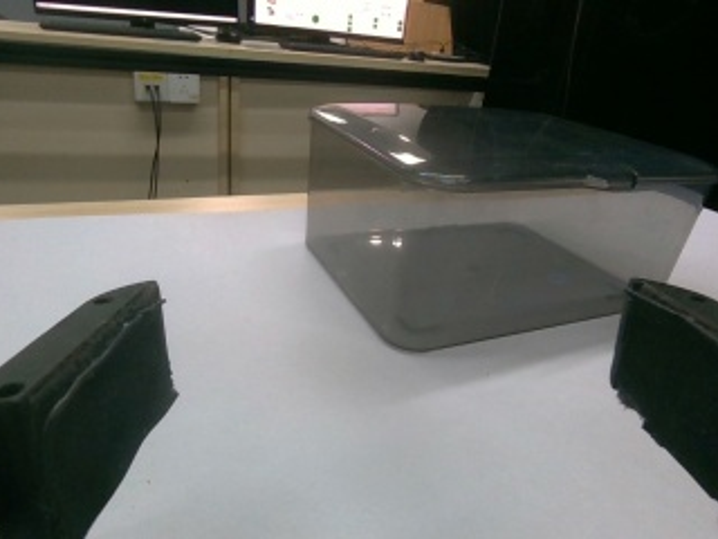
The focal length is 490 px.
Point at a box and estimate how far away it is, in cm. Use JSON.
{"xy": [494, 212], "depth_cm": 24.2}
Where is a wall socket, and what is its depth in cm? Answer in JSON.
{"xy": [178, 84], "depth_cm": 131.6}
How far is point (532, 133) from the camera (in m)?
0.328
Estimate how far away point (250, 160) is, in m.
1.557
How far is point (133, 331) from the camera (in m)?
0.079
